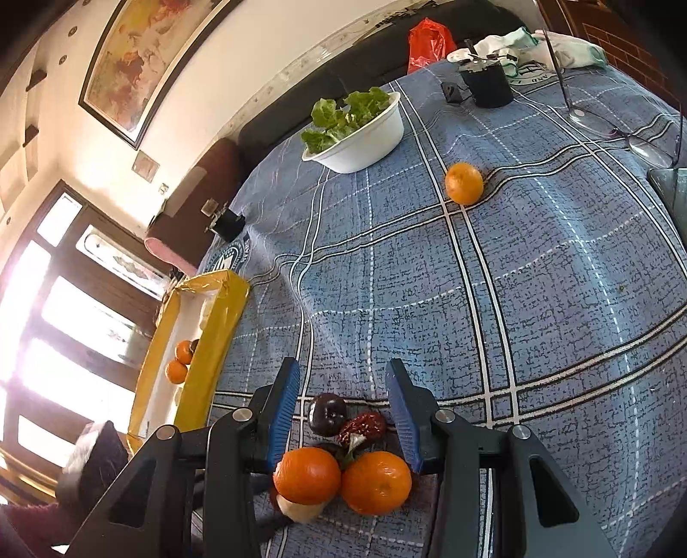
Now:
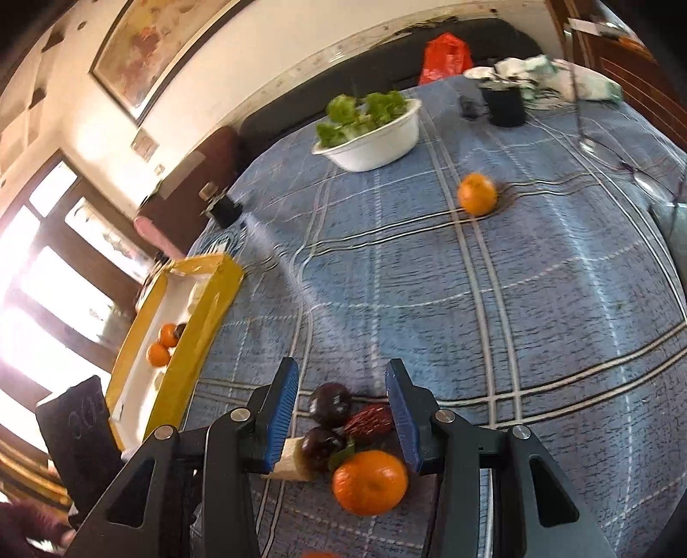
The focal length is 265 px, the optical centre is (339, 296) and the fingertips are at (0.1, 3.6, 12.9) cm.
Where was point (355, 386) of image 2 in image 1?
[354, 390]
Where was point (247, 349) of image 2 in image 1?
[257, 359]
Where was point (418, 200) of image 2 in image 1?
[407, 196]
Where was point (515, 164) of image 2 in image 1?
[501, 146]
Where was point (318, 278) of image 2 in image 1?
[315, 287]
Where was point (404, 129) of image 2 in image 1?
[387, 124]
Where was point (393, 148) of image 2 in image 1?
[380, 145]
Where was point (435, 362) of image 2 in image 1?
[430, 362]
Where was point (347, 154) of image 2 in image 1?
[335, 157]
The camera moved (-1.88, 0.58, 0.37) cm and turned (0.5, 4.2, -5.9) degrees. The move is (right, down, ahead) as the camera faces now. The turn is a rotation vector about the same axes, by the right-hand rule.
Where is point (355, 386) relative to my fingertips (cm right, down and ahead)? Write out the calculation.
In image 1: (354, 390)
Lens distortion: small
Without the rotation = (354, 390) rotated by (-0.5, -4.2, 5.9) degrees = (325, 393)
Parallax in x = 325 - 355 = -30 px
Pixels from centre = 325 - 339 = -14 px
Depth = (focal length * move right - pixels from centre * move ahead) / parallax = (265 * (-1.88) - (-14) * 0.37) / (-30) = (-498.2 - (-5.18)) / (-30) = -493.02 / (-30) = 16.4 cm
Right of the camera ≈ 1.0 cm
Down from the camera ≈ 5.9 cm
From the fingertips = (right, down, depth) - fingertips = (1.0, 5.9, 16.4) - (0.1, 3.6, 12.9) = (0.9, 2.3, 3.5) cm
Would the fingertips close on that exact spot? no
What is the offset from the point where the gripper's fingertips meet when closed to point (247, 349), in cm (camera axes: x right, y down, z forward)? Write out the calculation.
In image 1: (257, 359)
Lens distortion: small
Without the rotation = (257, 359) rotated by (-0.5, -4.2, 5.9) degrees = (229, 353)
Parallax in x = 229 - 247 = -18 px
Pixels from centre = 229 - 339 = -110 px
Depth = (focal length * move right - pixels from centre * move ahead) / parallax = (265 * (-1.88) - (-110) * 0.37) / (-18) = (-498.2 - (-40.7)) / (-18) = -457.5 / (-18) = 25.4 cm
Right of the camera ≈ -9.3 cm
Down from the camera ≈ 5.4 cm
From the fingertips = (right, down, depth) - fingertips = (-9.3, 5.4, 25.4) - (0.1, 3.6, 12.9) = (-9.4, 1.8, 12.5) cm
Would the fingertips close on that exact spot? no
